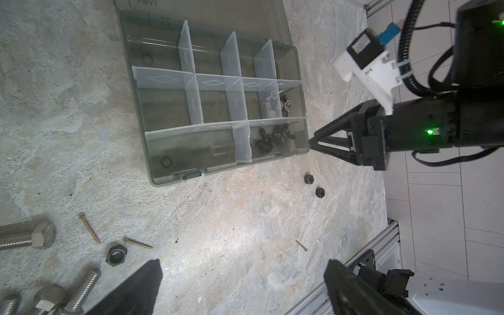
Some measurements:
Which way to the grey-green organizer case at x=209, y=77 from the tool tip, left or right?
Left
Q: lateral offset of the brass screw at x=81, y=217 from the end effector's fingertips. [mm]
Left: 197 millimeters
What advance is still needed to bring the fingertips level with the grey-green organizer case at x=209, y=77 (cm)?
Approx. 21.8 centimeters
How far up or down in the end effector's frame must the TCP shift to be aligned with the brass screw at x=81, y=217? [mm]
Down: 60 millimeters
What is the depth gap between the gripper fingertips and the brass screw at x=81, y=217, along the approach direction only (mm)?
Approx. 110 millimeters
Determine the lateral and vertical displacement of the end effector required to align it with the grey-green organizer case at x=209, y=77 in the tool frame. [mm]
Left: 46 millimeters, then up: 83 millimeters
